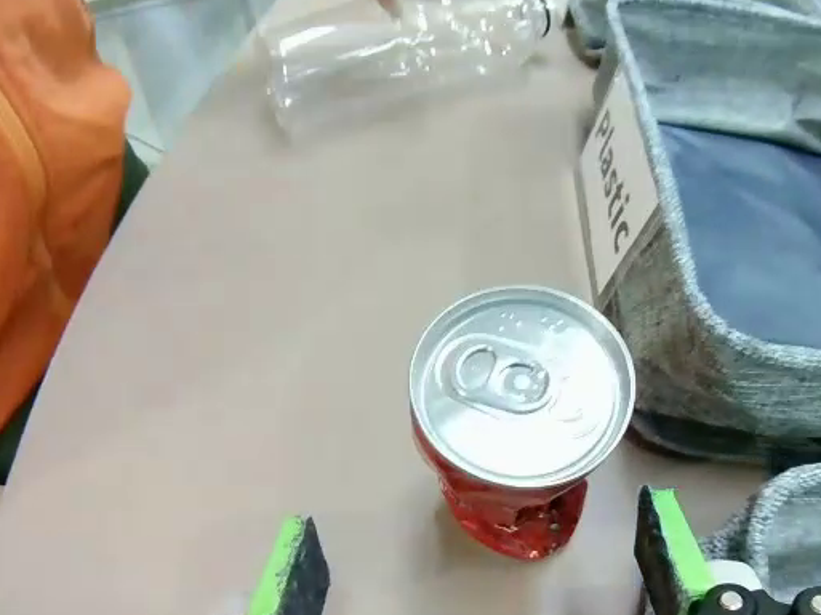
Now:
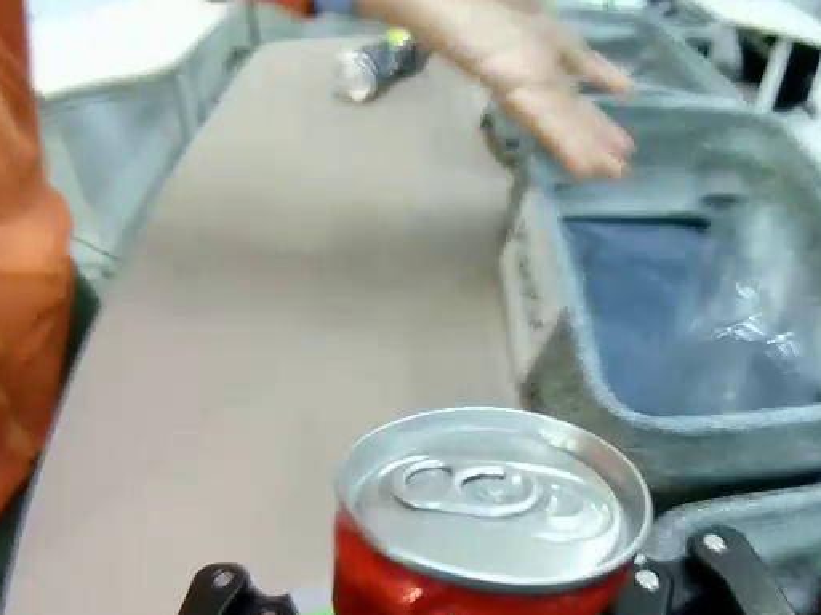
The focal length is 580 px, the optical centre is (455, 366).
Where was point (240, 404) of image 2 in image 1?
[276, 297]
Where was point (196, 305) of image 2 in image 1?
[237, 190]
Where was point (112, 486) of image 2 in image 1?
[127, 382]
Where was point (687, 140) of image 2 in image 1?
[789, 55]
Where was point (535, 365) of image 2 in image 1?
[615, 274]
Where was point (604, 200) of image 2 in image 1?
[696, 109]
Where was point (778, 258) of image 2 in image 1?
out of view
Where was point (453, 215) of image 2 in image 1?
[530, 111]
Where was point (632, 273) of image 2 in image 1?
[725, 189]
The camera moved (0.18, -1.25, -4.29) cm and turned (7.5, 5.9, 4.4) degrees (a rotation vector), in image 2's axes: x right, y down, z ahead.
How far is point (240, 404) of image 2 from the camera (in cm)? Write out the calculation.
Same point in image 1: (276, 297)
Lens distortion: too large to triangulate
Depth by eye: about 33.4 cm
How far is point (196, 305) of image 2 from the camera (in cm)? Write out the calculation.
Same point in image 1: (237, 190)
Lens distortion: too large to triangulate
Depth by eye: about 38.5 cm
